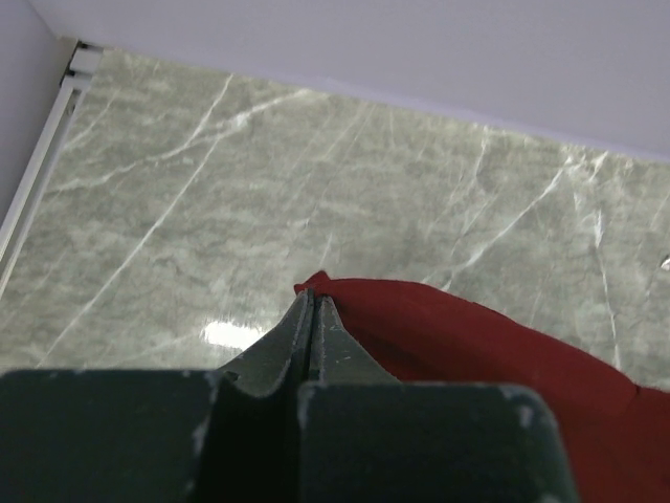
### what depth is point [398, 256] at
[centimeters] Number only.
32.1

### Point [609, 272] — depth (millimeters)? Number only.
326

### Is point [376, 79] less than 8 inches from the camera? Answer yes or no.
no

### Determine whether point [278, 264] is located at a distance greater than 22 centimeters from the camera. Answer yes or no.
yes

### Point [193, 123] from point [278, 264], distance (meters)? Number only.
0.142

